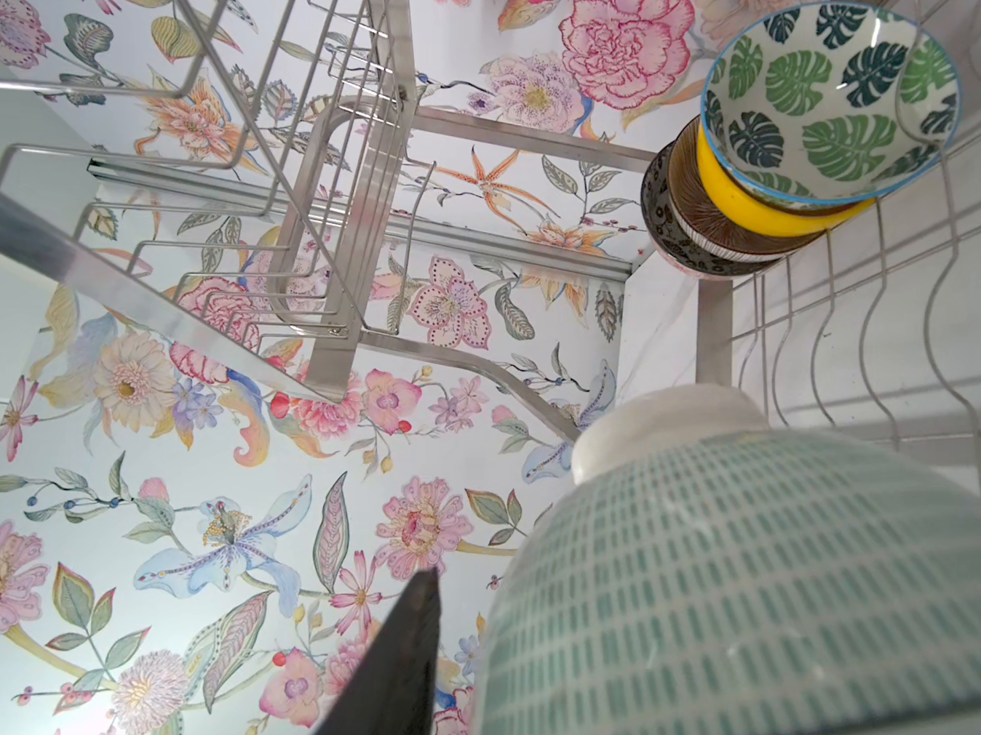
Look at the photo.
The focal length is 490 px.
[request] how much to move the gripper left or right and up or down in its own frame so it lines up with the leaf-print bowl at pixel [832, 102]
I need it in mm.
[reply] Shift 189 mm to the right and 68 mm up.
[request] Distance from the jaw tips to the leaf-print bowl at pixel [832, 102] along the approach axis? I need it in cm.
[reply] That'd be 25.9 cm.
